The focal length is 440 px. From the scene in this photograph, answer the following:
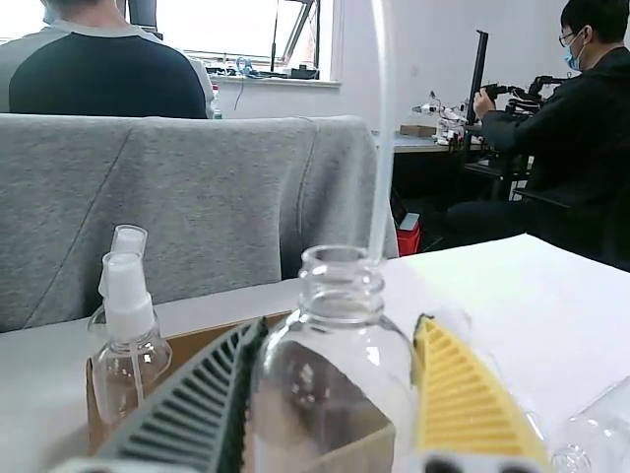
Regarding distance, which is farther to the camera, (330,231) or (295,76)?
(295,76)

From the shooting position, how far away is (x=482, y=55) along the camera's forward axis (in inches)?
86.83

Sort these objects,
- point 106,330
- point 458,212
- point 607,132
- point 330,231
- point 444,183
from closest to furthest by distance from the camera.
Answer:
point 106,330, point 330,231, point 607,132, point 458,212, point 444,183

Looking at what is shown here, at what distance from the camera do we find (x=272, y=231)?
515 millimetres

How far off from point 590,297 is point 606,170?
1.310 m

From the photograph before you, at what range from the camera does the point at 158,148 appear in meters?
0.415

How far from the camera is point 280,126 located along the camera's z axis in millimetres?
477

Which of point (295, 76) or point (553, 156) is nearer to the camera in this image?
point (553, 156)

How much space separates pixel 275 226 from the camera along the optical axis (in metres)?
0.516

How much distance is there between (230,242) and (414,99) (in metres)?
2.570

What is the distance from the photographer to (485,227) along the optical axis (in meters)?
1.834

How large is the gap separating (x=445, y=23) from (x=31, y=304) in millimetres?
2861

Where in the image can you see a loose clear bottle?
[591,444]

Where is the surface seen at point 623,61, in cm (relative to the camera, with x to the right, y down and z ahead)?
(103.1, -59.0, 147.9)

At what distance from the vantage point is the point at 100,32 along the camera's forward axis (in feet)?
2.741

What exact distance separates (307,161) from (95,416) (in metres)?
0.340

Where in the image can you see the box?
(197, 345)

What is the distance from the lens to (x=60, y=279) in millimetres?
437

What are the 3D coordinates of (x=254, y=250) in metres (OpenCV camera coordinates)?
(-0.071, 0.015, 0.516)
